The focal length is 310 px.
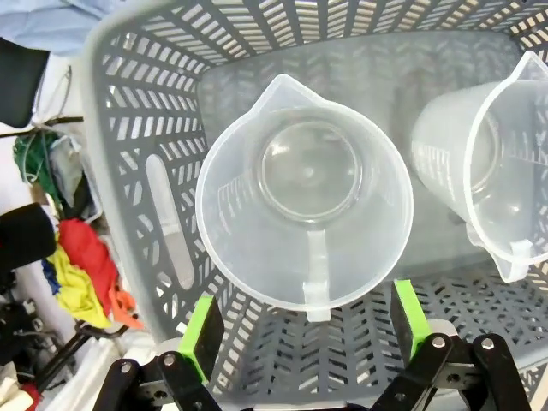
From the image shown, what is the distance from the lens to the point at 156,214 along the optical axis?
16.5 cm

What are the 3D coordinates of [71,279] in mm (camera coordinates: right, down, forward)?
(-880, 296, 1110)

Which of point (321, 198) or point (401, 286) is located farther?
point (321, 198)

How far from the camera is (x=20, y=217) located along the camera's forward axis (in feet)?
2.95

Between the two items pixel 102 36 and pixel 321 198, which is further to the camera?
pixel 321 198

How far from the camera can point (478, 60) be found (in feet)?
0.64

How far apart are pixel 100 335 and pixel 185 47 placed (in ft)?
5.56

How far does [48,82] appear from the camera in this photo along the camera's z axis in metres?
1.21

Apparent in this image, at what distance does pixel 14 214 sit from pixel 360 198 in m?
1.26

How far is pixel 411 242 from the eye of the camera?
243mm

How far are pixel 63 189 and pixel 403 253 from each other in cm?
135.0

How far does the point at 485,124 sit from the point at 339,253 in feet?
0.53

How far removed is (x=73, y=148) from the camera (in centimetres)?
108.9

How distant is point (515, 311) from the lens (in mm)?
167

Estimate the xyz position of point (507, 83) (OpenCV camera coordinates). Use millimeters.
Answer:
(101, -56, 101)

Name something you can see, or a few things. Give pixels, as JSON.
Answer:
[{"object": "clear jug", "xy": [305, 228]}]

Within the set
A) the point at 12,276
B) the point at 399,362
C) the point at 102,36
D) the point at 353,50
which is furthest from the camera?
the point at 12,276

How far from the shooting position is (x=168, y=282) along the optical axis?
0.17 metres
